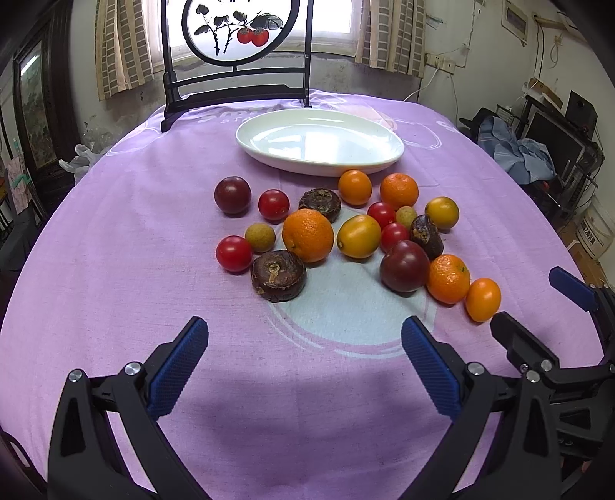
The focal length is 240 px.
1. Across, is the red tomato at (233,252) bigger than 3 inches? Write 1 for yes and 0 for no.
0
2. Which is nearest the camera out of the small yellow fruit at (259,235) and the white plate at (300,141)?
small yellow fruit
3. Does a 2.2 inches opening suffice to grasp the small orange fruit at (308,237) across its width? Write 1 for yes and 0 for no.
1
